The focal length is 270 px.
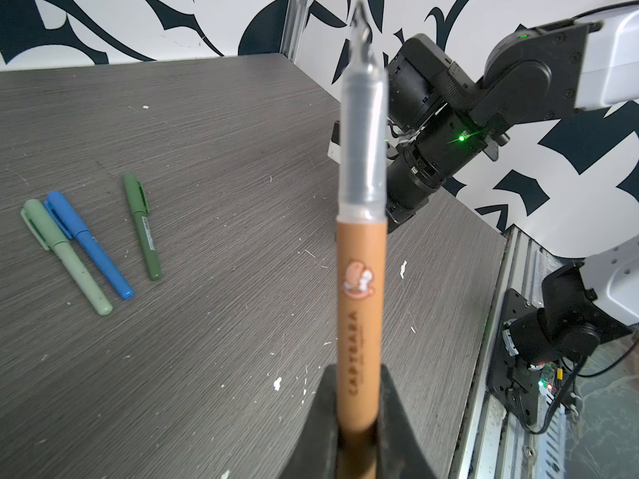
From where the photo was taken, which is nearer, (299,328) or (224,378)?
(224,378)

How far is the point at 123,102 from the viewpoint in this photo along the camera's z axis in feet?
1.416

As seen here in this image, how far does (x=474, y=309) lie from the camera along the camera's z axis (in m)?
0.406

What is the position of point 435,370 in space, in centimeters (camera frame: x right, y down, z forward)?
(15.0, 15.6, 33.1)

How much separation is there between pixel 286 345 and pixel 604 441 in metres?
0.459

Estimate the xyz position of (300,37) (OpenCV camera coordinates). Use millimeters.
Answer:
(-46, -509, 711)

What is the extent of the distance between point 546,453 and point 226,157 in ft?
1.883

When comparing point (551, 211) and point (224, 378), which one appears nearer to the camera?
point (224, 378)

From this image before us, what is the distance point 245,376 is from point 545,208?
652 mm

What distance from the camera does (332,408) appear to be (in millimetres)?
74

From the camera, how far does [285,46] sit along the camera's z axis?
0.721 meters

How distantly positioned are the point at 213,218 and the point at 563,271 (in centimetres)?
46.0

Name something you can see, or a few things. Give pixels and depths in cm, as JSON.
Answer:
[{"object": "orange-brown pen", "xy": [360, 298], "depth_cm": 6.0}]

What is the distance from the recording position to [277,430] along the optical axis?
25.7 centimetres

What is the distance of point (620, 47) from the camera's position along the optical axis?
5.92 inches

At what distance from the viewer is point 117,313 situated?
27.6 cm

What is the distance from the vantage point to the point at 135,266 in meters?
0.304

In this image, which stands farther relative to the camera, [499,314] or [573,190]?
[573,190]
